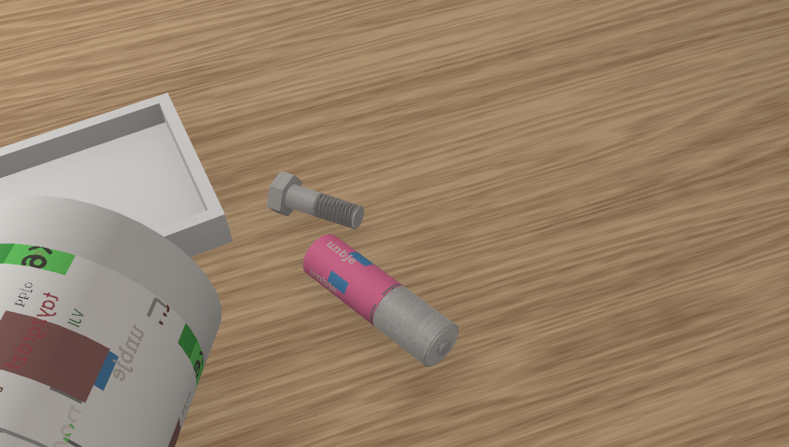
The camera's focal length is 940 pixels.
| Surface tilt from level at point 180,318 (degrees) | 70° |
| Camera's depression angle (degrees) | 49° |
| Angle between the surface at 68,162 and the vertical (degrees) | 90° |
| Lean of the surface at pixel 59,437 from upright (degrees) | 49° |
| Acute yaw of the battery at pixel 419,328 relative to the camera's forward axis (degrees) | 42° |
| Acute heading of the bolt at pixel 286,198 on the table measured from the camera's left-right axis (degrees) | 26° |
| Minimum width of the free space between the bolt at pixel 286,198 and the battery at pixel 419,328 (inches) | 0.3 in |
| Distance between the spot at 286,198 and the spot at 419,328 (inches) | 2.7 in |
